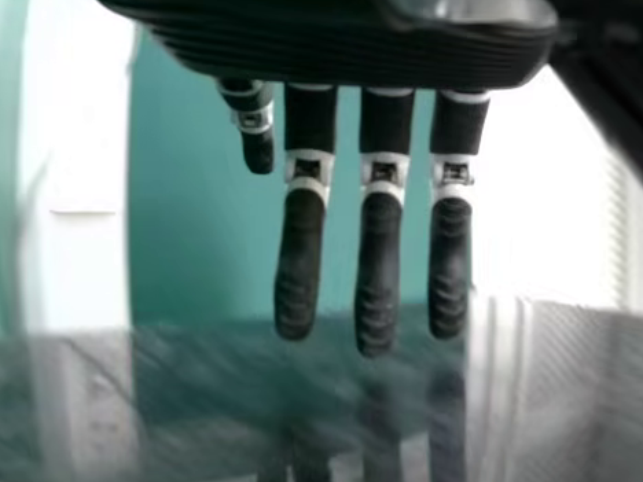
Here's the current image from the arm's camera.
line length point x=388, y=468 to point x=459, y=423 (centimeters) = 3.5
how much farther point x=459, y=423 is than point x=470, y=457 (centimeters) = 2.1
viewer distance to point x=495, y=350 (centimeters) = 23.8
